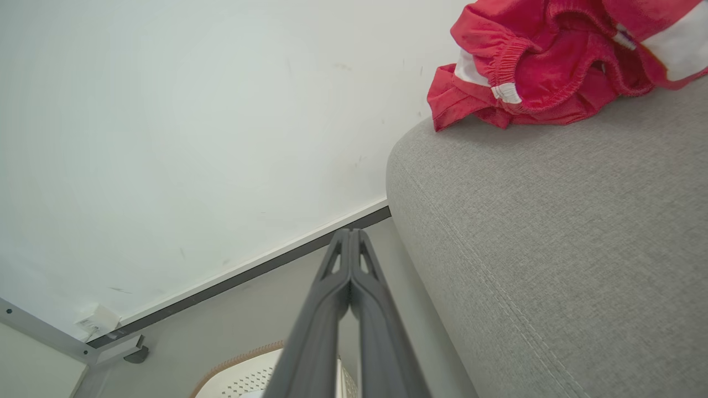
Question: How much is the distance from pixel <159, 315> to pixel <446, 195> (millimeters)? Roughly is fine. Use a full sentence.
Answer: In the real scene, pixel <159, 315> and pixel <446, 195> are separated by 1055 mm, point to point.

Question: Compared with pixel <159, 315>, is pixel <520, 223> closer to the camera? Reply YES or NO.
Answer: YES

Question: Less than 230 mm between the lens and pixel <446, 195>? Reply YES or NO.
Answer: NO

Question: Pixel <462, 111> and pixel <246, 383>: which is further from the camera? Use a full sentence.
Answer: Of pixel <462, 111> and pixel <246, 383>, the more distant from the viewpoint is pixel <246, 383>.

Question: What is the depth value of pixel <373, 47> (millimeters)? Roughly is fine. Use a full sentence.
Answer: The estimated depth of pixel <373, 47> from the camera is 580 mm.

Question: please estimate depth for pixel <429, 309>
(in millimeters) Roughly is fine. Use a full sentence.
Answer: Relative to the camera, pixel <429, 309> sits at a depth of 573 mm.

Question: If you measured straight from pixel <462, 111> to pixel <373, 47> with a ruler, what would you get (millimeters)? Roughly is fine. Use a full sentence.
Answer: As the crow flies, pixel <462, 111> to pixel <373, 47> is 382 mm.

